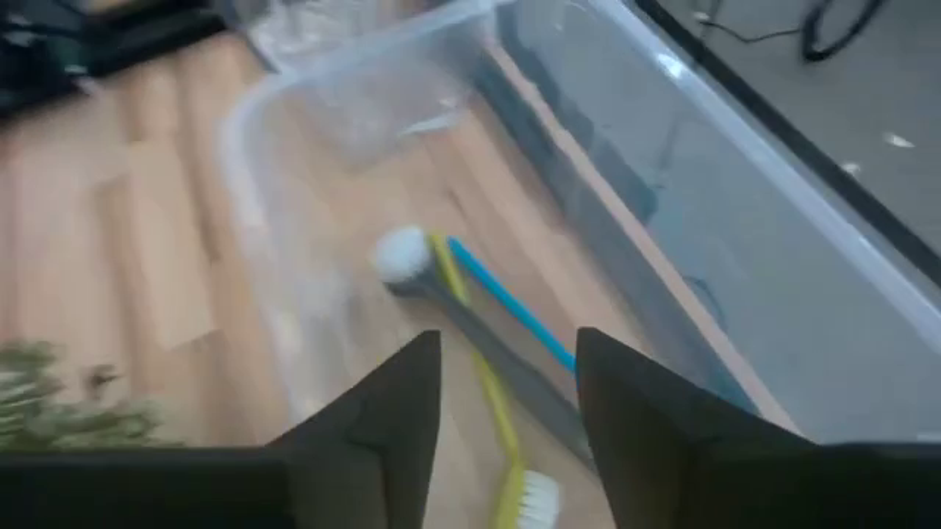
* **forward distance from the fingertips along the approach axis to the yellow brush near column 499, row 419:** 5 inches
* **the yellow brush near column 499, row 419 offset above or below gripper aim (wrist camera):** down: 5 inches
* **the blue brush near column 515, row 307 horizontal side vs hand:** right
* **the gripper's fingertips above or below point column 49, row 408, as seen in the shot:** above
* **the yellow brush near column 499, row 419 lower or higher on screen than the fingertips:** lower
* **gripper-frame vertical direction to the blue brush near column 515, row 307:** down
